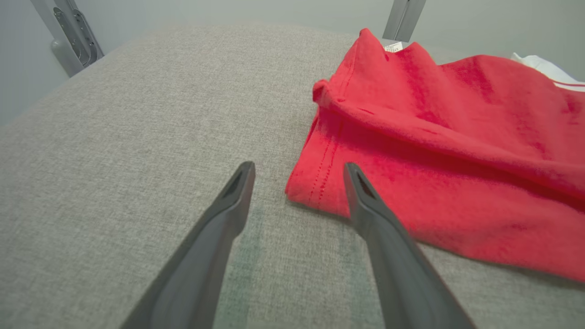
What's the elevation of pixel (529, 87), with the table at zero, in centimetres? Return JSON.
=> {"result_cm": 1.8}
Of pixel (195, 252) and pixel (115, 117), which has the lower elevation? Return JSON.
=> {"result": "pixel (115, 117)"}
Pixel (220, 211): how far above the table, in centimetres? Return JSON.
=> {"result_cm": 4.8}
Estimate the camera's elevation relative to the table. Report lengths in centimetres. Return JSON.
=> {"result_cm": 11.9}
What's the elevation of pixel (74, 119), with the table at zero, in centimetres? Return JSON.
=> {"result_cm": 0.0}
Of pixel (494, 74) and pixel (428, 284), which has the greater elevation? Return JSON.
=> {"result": "pixel (428, 284)"}
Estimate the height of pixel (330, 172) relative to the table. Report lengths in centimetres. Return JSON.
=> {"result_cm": 1.6}
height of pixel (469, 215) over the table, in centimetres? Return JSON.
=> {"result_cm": 1.6}
